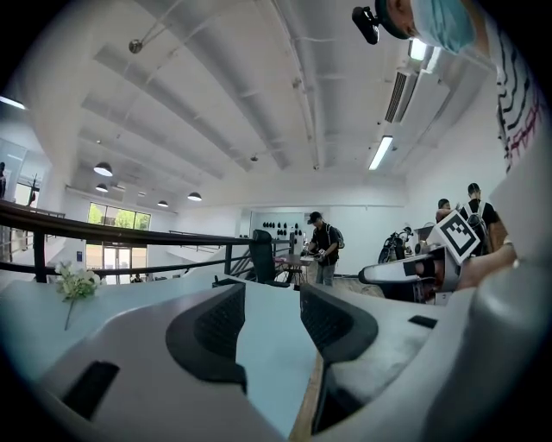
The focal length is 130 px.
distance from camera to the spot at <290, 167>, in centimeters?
The depth is 480.6 centimeters.
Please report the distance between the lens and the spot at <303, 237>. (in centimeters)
The camera is 597.7 centimeters from the spot at <303, 237>.
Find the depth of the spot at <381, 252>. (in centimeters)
I'd say 319.6 centimeters.
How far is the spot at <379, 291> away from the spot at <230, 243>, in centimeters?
About 320.9 centimeters apart.
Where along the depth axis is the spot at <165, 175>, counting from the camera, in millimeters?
Roughly 4425 millimeters.
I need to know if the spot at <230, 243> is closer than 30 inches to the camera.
no
